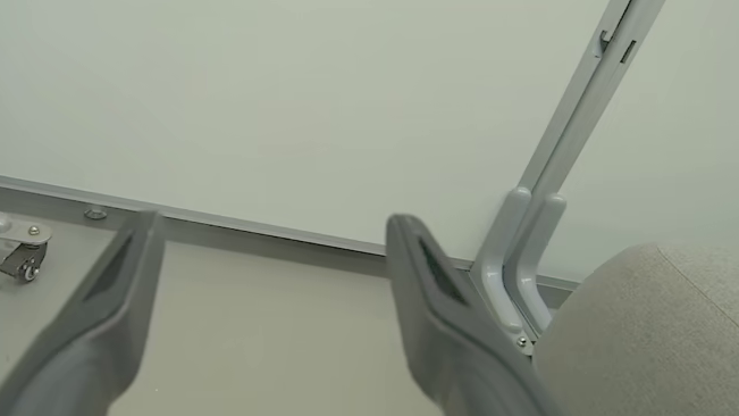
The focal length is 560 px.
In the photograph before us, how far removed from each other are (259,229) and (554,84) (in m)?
0.50

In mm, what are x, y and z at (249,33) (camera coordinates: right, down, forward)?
(-164, -243, 749)

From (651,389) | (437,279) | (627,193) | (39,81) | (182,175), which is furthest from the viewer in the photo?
(627,193)

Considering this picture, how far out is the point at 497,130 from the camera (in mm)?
907

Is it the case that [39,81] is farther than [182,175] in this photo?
No

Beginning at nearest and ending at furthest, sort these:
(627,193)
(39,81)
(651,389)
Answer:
1. (651,389)
2. (39,81)
3. (627,193)

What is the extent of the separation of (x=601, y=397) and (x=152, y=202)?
653mm

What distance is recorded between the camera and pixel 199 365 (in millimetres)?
716

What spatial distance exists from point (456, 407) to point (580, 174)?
95.7 cm

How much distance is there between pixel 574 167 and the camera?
968mm

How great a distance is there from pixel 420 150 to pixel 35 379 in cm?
84.9

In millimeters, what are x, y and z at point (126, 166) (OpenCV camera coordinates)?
(-373, -65, 808)

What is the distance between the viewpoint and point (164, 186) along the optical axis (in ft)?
2.75

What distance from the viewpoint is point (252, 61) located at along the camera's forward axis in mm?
770

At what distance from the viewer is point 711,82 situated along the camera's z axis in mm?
936

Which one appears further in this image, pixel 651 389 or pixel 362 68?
pixel 362 68

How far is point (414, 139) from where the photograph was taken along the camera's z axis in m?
0.88

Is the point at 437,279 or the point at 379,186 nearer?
the point at 437,279

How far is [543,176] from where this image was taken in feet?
3.17

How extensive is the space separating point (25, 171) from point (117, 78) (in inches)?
8.62

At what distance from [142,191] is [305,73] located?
319 millimetres

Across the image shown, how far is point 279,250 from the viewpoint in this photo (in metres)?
1.00

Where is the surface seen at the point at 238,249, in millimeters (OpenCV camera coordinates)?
(-230, 73, 965)
